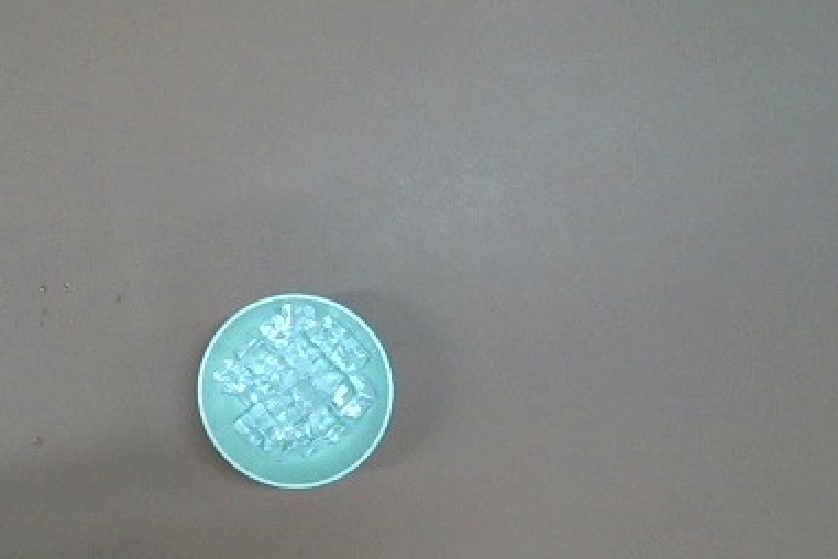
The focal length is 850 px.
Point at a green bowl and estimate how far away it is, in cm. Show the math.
Pixel: (295, 474)
Opposite edges: (295, 293), (295, 487)
Span in the image = 487 - 293 = 194 px
Physical span ~ 13.6 cm
Depth = focal length * physical span / span in the image = 850 * 13.6 / 194 = 59.6 cm
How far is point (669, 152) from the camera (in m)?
0.615
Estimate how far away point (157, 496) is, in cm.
64.4
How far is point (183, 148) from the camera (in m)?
0.620
